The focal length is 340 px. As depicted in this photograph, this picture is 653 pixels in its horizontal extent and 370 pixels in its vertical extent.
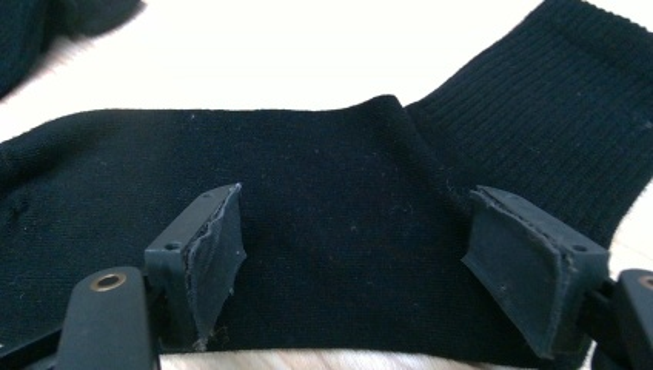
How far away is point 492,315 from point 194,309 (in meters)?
0.071

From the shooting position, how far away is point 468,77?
12.4 centimetres

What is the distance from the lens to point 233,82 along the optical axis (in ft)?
0.454

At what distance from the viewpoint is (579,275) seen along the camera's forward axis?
61 mm

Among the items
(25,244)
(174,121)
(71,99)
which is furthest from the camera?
(71,99)

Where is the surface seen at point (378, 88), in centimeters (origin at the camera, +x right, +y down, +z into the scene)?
(2.1, -3.9, 13.6)

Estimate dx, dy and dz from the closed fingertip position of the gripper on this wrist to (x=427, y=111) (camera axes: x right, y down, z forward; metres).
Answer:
(0.026, -0.032, 0.003)

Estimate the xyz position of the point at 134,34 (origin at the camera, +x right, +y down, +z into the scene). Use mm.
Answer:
(-88, -69, 153)

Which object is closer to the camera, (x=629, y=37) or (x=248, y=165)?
(x=248, y=165)

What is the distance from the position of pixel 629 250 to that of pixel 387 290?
0.256 ft

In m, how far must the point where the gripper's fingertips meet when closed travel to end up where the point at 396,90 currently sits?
0.054

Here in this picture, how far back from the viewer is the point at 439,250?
92 millimetres

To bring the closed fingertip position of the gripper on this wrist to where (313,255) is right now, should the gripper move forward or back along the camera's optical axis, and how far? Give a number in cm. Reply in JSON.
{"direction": "back", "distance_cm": 2.2}

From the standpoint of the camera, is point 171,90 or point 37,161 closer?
point 37,161

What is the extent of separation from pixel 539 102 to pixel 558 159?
25 mm

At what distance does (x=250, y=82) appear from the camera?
0.138m

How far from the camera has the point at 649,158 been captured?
0.102m

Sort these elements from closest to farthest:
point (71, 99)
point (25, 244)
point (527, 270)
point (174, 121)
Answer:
point (527, 270) < point (25, 244) < point (174, 121) < point (71, 99)

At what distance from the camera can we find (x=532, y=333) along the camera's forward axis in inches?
2.75

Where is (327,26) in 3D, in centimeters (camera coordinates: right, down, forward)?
(0.1, -7.3, 15.4)

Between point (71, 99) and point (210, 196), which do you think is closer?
point (210, 196)

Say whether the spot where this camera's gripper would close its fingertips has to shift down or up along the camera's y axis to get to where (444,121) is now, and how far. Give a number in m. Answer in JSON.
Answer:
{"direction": "up", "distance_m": 0.028}

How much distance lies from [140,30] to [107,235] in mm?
109

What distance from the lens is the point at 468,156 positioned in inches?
4.05

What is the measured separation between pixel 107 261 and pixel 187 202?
0.025 m

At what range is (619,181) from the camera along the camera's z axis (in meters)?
0.098
